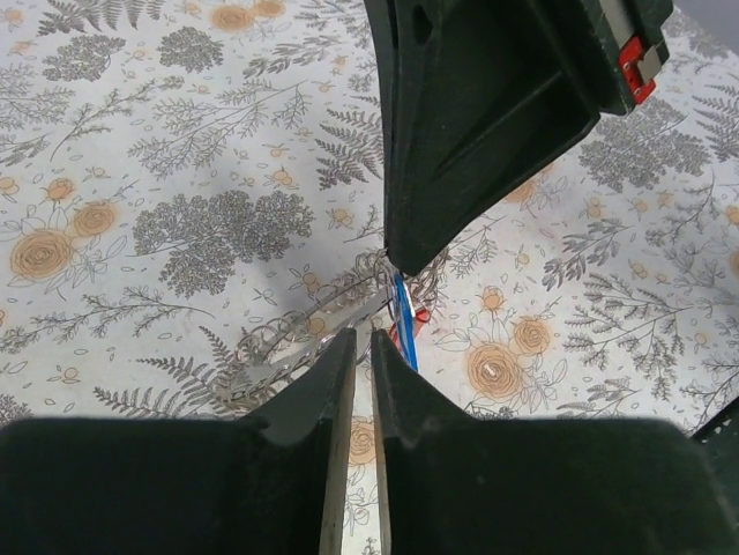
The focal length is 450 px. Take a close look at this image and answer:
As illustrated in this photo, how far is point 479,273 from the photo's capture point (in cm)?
34.8

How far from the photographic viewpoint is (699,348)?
34.2 centimetres

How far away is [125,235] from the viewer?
0.33m

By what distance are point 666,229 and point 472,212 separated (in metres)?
0.33

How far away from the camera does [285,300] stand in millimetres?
318

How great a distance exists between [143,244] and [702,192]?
48.6cm

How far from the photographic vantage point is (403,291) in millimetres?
172

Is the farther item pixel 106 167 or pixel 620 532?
pixel 106 167

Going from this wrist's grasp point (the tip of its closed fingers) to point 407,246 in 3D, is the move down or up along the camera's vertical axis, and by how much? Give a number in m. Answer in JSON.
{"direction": "up", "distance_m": 0.031}

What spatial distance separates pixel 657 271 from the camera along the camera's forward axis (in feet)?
1.21

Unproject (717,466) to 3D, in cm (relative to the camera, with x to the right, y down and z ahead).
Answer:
(23.5, 12.5, 30.2)

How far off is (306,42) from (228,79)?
0.09 metres

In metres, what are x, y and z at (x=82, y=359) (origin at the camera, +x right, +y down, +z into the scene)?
(-0.185, 0.048, 0.284)

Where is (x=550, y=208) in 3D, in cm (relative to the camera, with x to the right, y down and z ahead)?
(15.3, -6.4, 38.4)

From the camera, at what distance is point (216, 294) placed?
1.029ft

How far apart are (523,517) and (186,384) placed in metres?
0.29

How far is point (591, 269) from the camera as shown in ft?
1.19

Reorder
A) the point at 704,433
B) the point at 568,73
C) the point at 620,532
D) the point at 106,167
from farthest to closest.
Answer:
the point at 106,167, the point at 704,433, the point at 568,73, the point at 620,532

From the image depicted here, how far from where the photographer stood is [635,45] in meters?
0.12

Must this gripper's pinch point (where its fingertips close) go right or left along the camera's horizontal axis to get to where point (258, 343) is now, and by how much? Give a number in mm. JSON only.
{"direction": "left", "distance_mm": 73}

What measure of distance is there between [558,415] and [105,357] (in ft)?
1.01

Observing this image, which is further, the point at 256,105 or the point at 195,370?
the point at 256,105

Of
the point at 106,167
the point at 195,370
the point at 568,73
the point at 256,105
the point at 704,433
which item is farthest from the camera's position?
the point at 256,105

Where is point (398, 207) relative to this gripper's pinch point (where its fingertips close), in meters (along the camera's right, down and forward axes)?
(0.013, -0.043, -0.001)

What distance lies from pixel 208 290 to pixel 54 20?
319 millimetres

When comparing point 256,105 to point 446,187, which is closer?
point 446,187

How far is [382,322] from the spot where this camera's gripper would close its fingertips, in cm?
16.5
